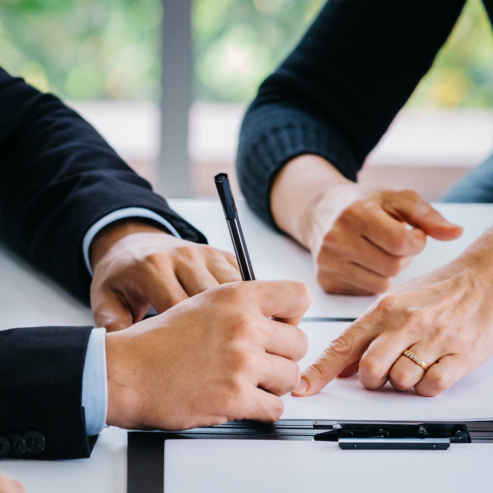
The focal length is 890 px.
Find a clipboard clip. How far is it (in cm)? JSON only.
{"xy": [392, 434], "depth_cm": 56.0}
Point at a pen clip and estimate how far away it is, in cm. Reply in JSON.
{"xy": [226, 195], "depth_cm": 55.6}
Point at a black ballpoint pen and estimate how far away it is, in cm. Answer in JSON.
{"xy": [234, 226], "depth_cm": 57.6}
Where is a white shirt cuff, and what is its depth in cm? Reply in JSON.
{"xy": [95, 383], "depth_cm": 55.4}
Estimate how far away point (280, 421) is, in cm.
58.7
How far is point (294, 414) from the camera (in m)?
0.60
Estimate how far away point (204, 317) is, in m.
0.58
